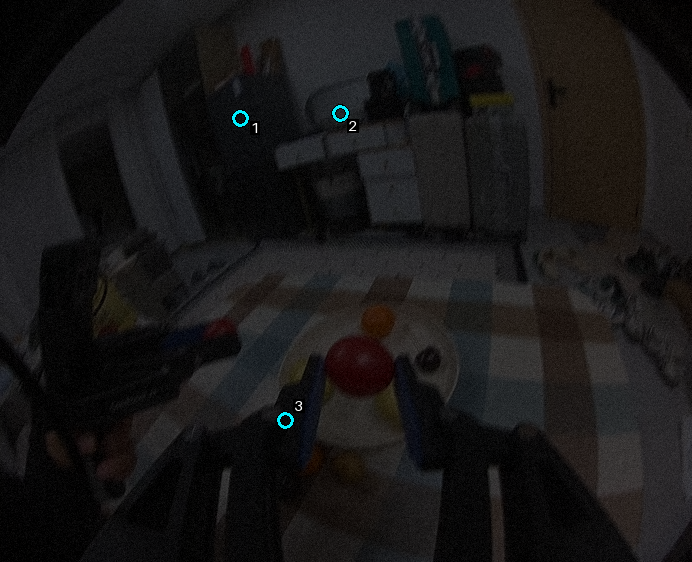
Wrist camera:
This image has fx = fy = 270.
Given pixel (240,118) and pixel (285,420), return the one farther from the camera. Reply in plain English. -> Pixel (240,118) is further away.
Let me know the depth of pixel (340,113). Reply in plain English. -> I'd estimate 1670 mm.
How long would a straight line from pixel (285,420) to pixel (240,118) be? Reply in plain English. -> ~2173 mm
